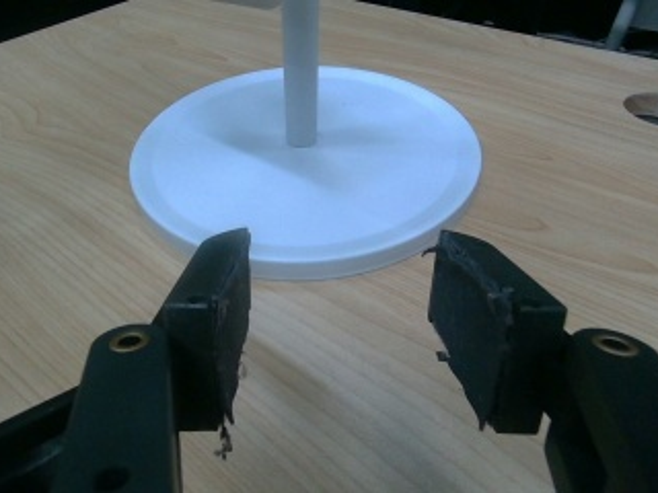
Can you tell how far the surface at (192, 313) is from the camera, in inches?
Roughly 2.8 in
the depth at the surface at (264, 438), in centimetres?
Roughly 15.7 cm
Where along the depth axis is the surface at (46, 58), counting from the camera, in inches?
Roughly 15.8 in
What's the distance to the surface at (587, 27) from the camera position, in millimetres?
Roughly 1795 mm
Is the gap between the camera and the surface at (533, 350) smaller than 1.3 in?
Nope
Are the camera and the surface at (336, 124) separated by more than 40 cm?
Nope
